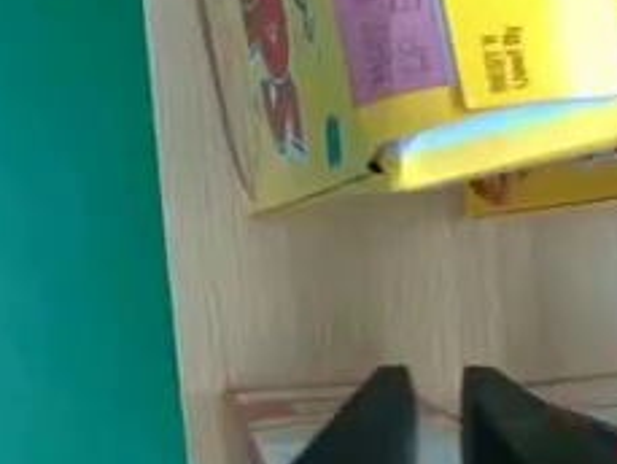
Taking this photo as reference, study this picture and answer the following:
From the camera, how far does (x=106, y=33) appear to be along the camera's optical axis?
1.206 feet

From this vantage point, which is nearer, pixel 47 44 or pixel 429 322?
pixel 429 322

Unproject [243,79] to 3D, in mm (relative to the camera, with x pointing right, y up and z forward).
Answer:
(-12, 29, 174)

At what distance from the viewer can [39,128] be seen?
0.362m

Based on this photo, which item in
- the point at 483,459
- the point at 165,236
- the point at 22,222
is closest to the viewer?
the point at 483,459

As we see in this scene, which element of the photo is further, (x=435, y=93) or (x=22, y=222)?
(x=22, y=222)

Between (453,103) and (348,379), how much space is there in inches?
5.31

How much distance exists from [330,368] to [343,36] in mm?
132

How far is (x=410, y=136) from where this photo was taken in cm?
10.3

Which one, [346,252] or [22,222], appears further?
[22,222]

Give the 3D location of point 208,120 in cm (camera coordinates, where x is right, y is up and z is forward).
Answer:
(-2.4, 2.8, 22.4)

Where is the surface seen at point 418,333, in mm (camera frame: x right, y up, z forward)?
(29, -27, 229)

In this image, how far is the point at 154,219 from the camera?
0.366 meters

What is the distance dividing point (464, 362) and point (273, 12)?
12.4 centimetres

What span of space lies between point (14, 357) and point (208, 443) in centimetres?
16.4

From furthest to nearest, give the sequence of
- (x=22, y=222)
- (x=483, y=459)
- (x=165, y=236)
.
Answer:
1. (x=22, y=222)
2. (x=165, y=236)
3. (x=483, y=459)

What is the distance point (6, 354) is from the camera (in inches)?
13.98

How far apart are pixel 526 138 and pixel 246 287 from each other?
126 millimetres

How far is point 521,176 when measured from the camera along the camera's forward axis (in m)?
0.192

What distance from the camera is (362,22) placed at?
10.5 cm

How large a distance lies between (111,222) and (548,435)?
0.300m

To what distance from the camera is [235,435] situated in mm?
218

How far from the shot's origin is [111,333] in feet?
1.187
